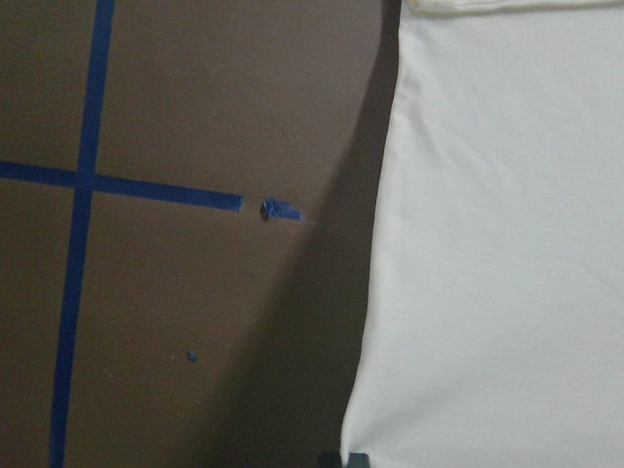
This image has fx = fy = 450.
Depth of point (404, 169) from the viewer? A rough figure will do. That's 0.28 meters.
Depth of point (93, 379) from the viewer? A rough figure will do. That's 0.27 meters.
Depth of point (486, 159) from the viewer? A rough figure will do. That's 0.28 meters.
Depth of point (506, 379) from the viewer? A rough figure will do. That's 0.28 meters.
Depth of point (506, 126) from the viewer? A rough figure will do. That's 0.28 meters.
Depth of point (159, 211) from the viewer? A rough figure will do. That's 0.27 meters.
